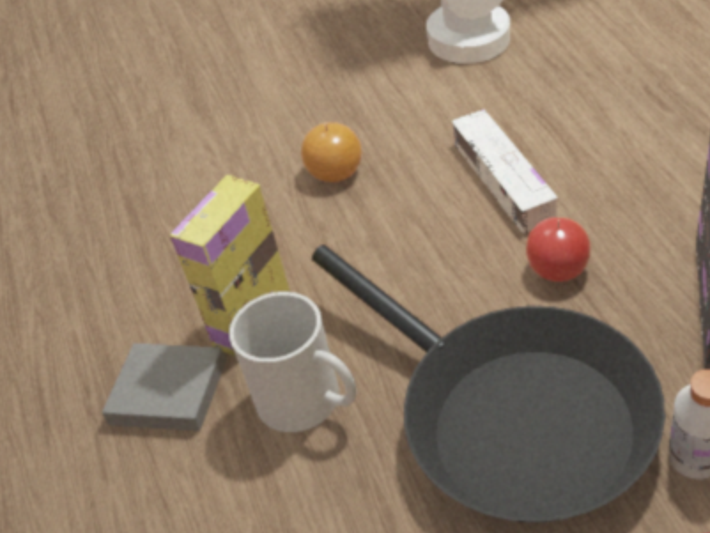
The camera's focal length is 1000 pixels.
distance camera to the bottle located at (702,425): 0.817 m
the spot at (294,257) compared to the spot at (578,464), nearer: The spot at (578,464)
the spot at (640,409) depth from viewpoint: 0.910 m
